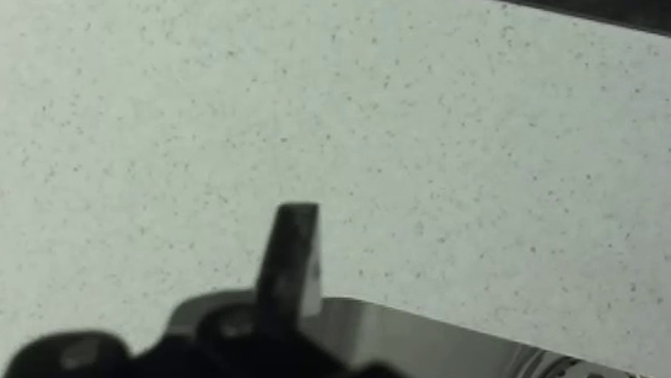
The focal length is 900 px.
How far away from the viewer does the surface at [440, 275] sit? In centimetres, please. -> around 42.4 centimetres
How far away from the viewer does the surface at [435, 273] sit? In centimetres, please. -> around 42.4 centimetres
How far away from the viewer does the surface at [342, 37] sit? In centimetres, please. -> around 40.4 centimetres
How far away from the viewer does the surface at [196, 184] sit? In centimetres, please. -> around 44.1 centimetres
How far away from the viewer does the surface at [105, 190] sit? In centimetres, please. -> around 45.3 centimetres
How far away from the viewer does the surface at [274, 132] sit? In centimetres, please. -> around 42.4 centimetres
